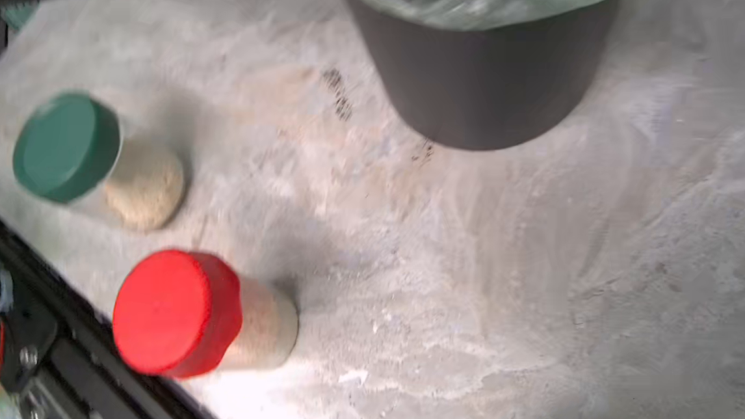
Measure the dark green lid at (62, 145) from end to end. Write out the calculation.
True size ≈ 7.5 cm
Endpoints: (26, 123), (107, 172)
Size in pixels = √((107 − 26)² + (172 − 123)²) = 95 px
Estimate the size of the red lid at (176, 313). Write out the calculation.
True size ≈ 7.6 cm
Endpoints: (114, 307), (241, 320)
Size in pixels = √((241 − 114)² + (320 − 307)²) = 128 px
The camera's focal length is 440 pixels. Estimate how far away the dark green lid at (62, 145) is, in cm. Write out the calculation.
Depth = focal length × true size / size in pixels = 440 × 7.5 / 95 = 34.7 cm
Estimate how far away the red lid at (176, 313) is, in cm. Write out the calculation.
Depth = focal length × true size / size in pixels = 440 × 7.6 / 128 = 26.1 cm
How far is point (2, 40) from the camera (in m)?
0.62
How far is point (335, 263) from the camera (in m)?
0.36
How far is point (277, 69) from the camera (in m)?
0.44
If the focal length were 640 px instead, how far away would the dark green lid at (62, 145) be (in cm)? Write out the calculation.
Depth = focal length × true size / size in pixels = 640 × 7.5 / 95 = 50.5 cm
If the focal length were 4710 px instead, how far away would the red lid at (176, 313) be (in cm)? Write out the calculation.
Depth = focal length × true size / size in pixels = 4710 × 7.6 / 128 = 279.7 cm
